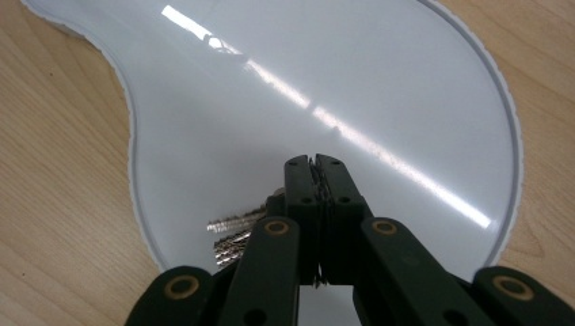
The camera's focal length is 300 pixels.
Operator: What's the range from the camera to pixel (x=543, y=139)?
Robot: ~0.136 m.
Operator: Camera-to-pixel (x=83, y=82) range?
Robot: ~0.146 m.
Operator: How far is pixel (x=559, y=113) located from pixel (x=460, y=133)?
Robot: ~0.053 m.
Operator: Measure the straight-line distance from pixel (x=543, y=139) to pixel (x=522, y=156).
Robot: ~0.024 m.
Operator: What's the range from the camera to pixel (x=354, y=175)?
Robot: ~0.131 m.
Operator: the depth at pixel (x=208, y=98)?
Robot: ~0.134 m.
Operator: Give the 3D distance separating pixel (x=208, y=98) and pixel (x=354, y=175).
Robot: ~0.075 m.
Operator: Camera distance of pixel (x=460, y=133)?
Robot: ~0.127 m.
